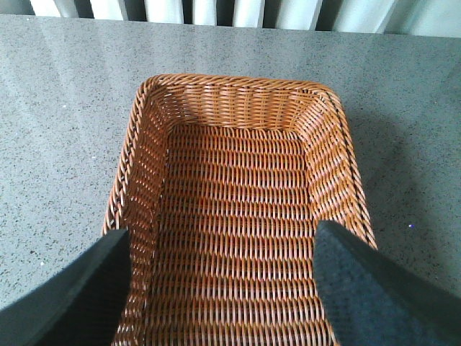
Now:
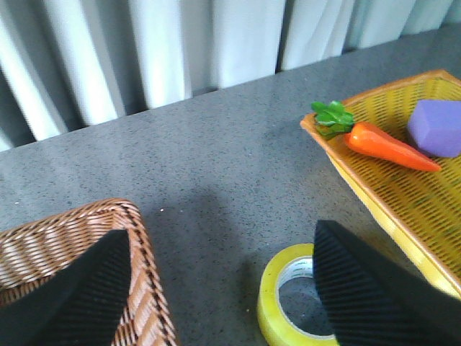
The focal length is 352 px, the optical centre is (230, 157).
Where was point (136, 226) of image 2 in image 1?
[337, 112]
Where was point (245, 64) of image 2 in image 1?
[453, 18]
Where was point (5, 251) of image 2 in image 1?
[221, 93]
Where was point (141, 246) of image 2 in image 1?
[341, 128]
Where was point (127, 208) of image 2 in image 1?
[330, 96]
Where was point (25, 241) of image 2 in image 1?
[239, 91]
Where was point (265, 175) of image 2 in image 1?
[448, 125]
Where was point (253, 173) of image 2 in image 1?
[435, 119]
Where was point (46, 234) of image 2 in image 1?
[255, 92]
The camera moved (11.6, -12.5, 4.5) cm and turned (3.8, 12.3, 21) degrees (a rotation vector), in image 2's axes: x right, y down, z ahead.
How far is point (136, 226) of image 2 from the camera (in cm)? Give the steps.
In image 1: (337, 112)
Lens distortion: small
Corrected for the turn = (337, 112) rotated by (-3.8, -12.3, -21) degrees = (242, 116)
Disparity in y = 116 − 226 = -110 px
Pixels from centre = 116 − 157 = -41 px
Depth = (focal length × move down − pixels from centre × move ahead) / disparity = (352 × (-12.5) − (-41) × 4.5) / (-110) = (-4400 − (-184.5)) / (-110) = -4215.5 / (-110) = 38.3 cm
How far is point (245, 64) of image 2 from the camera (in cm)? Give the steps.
In image 1: (453, 18)
Lens distortion: small
Corrected for the turn = (453, 18) rotated by (-3.8, -12.3, -21) degrees = (304, 5)
Disparity in x = 304 − 245 = 59 px
Pixels from centre = 304 − 230 = 74 px
Depth = (focal length × move right − pixels from centre × move ahead) / disparity = (352 × 11.6 − 74 × 4.5) / 59 = (4083.2 − 333) / 59 = 3750.2 / 59 = 63.6 cm
